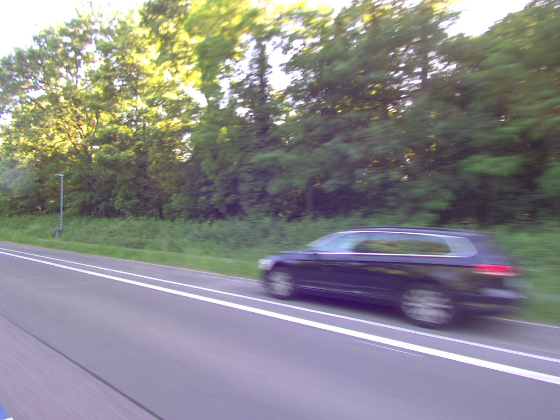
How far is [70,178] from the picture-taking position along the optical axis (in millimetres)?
35968

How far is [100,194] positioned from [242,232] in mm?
24622

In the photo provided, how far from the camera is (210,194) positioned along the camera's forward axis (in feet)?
73.8

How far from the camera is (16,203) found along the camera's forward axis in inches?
1821

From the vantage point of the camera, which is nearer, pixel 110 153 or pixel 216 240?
pixel 216 240

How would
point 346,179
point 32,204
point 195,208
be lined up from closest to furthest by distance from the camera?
point 346,179
point 195,208
point 32,204

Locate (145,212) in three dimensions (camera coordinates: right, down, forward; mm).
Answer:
(-12378, 236, 32601)

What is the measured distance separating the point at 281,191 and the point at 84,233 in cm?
1847

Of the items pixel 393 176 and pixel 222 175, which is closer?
pixel 393 176

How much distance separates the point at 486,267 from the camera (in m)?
5.07

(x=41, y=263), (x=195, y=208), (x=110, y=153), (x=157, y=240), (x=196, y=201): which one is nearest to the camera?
(x=41, y=263)

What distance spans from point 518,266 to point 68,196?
1669 inches

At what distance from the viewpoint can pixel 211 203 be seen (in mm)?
21627

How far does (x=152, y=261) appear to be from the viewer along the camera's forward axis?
13.7 m

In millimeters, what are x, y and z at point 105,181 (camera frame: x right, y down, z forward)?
(-17000, -2706, 34410)

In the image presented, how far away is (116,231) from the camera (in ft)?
79.8

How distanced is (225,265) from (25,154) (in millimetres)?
39681

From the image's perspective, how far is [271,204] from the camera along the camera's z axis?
63.2 ft

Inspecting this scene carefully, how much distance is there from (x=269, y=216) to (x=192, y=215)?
7.99 metres

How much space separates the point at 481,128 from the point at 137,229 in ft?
67.3

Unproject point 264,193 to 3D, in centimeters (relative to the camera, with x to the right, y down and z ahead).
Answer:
(-85, -84, 1916)

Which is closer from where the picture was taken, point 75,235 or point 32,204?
point 75,235

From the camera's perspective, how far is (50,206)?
42.2m
